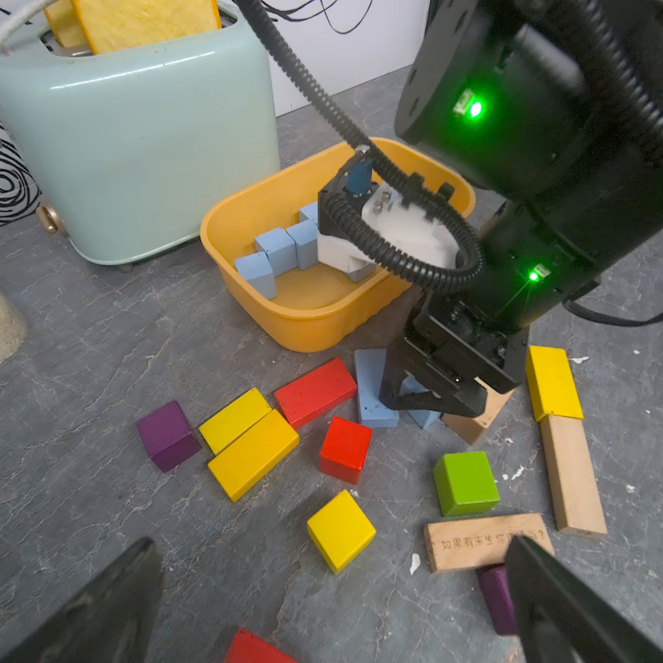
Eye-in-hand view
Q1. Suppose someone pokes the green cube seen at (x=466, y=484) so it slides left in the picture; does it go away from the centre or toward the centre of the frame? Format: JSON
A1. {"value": "toward the centre"}

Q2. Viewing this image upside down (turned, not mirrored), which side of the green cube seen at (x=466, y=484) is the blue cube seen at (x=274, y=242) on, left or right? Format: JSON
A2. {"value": "right"}

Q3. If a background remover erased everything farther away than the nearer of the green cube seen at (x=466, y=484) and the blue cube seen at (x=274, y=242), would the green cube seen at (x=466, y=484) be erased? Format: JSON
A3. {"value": "no"}

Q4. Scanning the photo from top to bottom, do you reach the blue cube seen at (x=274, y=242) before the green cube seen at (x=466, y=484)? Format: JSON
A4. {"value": "yes"}

